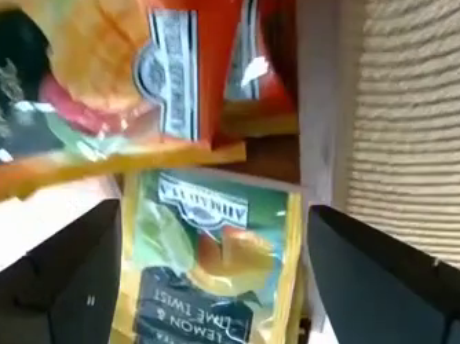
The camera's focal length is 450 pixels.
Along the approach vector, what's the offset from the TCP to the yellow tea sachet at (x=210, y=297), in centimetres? 2.8 cm
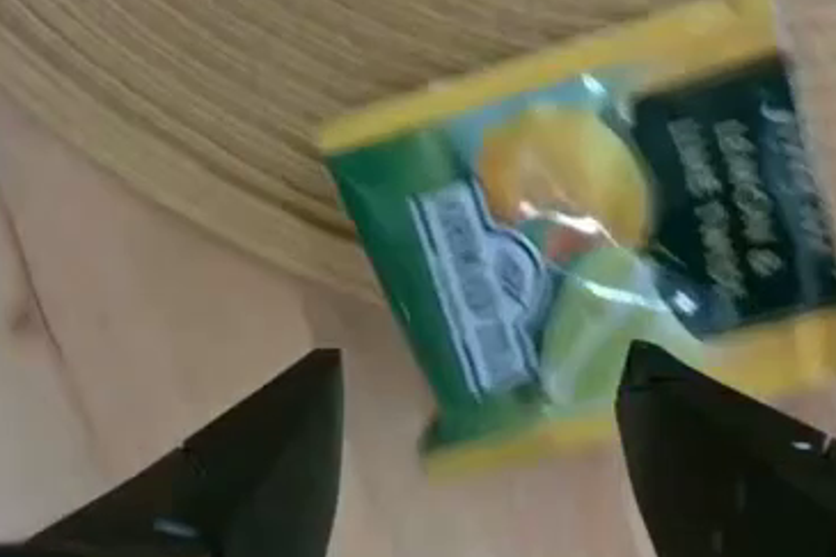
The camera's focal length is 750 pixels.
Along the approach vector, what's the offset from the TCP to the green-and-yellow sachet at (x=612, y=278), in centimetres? 2.2 cm
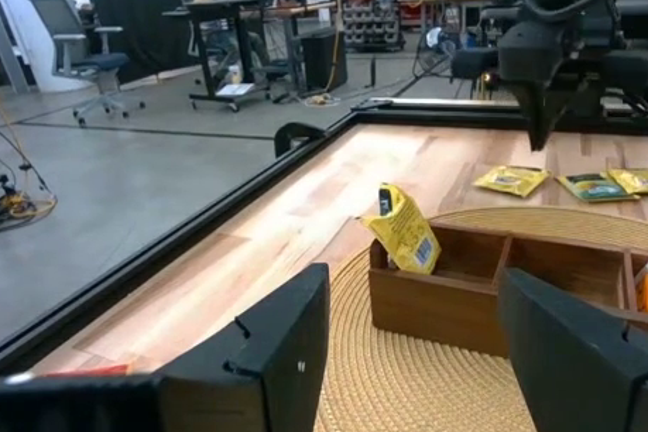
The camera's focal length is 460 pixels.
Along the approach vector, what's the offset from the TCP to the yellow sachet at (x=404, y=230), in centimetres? 18.5 cm
